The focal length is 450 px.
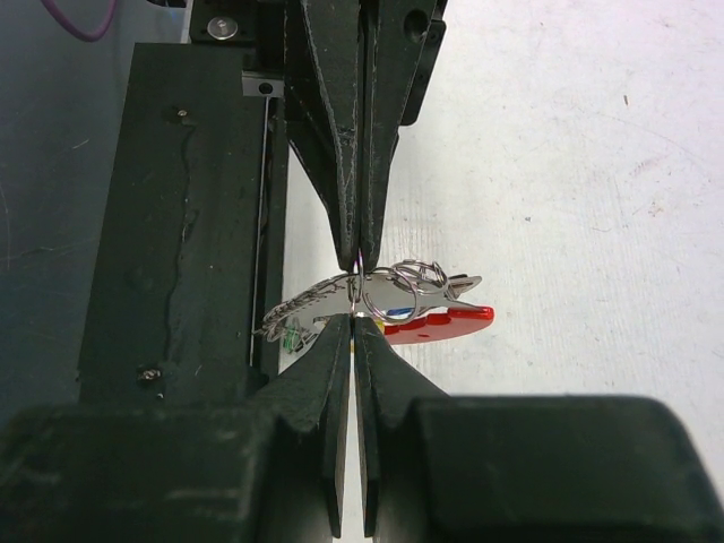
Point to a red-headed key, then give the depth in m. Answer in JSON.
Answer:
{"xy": [447, 322], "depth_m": 0.190}

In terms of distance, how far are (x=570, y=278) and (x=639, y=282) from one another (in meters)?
0.064

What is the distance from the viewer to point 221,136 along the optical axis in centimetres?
41.8

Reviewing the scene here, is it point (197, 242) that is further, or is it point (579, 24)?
point (579, 24)

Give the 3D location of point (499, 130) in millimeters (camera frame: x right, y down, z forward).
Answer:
(138, -138, 438)

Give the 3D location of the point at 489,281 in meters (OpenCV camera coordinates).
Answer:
(0.113, 0.010, 0.388)

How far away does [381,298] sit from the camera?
0.166 m

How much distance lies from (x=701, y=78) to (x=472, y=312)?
48.5 cm

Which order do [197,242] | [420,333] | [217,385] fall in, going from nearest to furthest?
1. [420,333]
2. [217,385]
3. [197,242]

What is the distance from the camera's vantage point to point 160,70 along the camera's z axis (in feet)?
1.423

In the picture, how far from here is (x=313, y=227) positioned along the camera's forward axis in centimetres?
39.6

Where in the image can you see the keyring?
(390, 289)

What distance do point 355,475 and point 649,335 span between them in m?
0.276

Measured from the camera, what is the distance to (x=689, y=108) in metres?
0.460

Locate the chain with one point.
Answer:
(291, 306)

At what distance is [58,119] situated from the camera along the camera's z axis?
415 mm

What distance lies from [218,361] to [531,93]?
1.305ft

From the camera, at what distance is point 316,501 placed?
62mm

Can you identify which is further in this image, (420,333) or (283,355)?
(283,355)

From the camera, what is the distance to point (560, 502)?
29 mm
